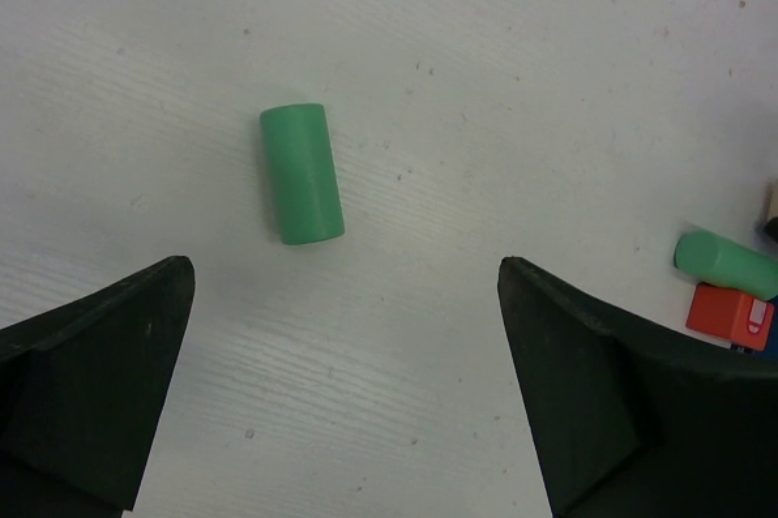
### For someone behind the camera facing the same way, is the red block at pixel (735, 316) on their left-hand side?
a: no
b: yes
a

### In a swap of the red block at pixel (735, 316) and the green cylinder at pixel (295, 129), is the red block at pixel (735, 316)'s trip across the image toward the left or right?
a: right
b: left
b

